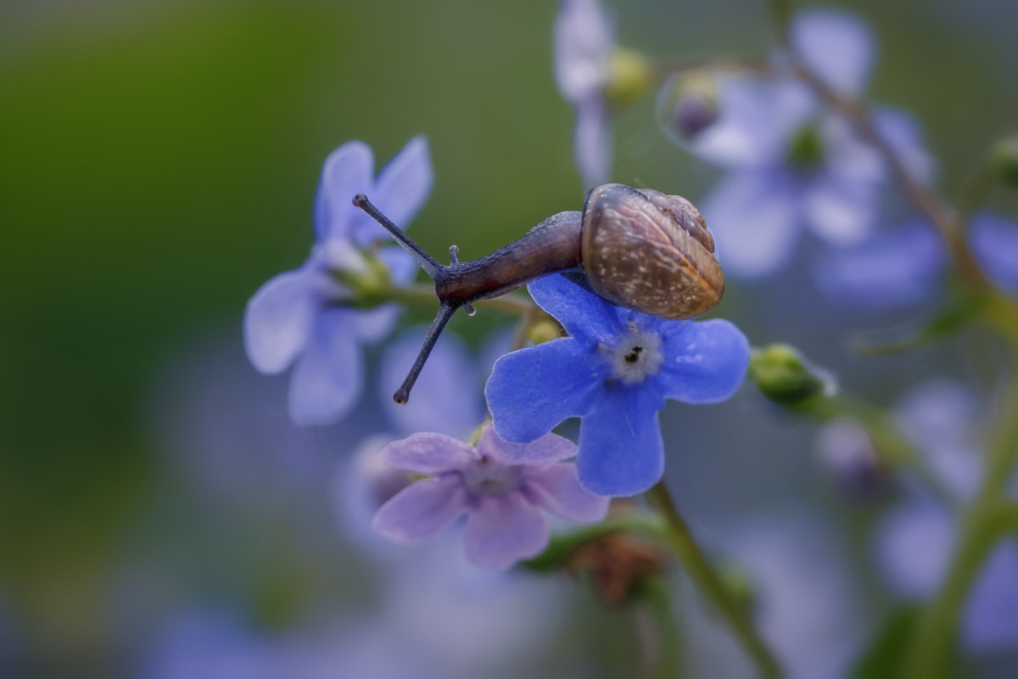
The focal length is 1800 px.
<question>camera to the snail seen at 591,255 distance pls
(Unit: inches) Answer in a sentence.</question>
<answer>The depth at the snail seen at 591,255 is 2.3 inches.</answer>
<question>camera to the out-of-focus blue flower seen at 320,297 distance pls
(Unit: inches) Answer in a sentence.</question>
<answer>The depth at the out-of-focus blue flower seen at 320,297 is 2.7 inches.</answer>
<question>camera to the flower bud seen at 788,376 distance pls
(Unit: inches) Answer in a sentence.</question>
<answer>The depth at the flower bud seen at 788,376 is 2.6 inches.</answer>
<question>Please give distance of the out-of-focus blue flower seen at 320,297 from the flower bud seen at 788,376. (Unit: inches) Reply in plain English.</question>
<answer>Straight-line distance, the out-of-focus blue flower seen at 320,297 to the flower bud seen at 788,376: 0.7 inches.</answer>
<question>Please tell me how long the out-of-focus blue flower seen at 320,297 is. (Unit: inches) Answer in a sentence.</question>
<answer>The object referred to as the out-of-focus blue flower seen at 320,297 is roughly 0.5 inches long.</answer>
